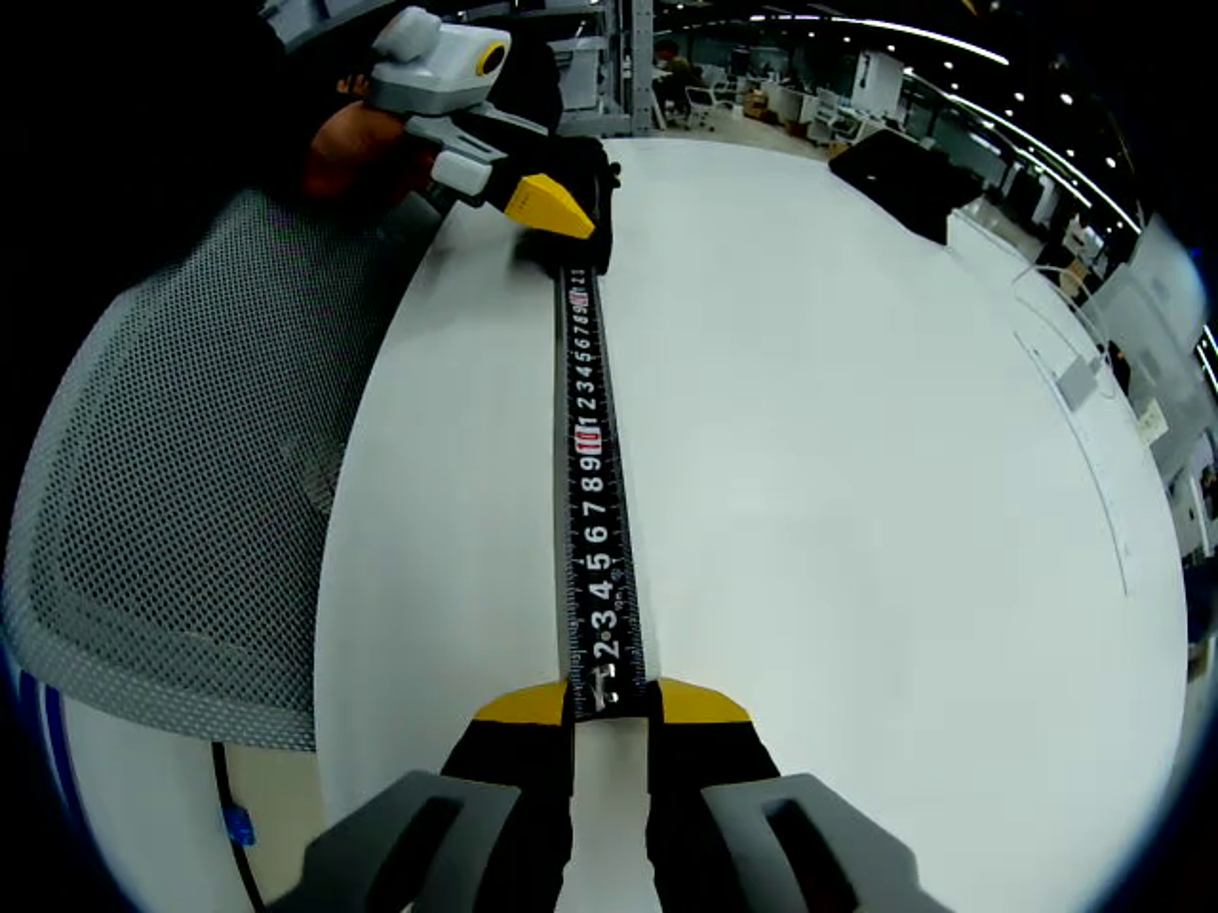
Looking through the camera, the tape measure is about 0.12 metres away.
To fit around the tape measure, the fingers should spread 0.02 metres.
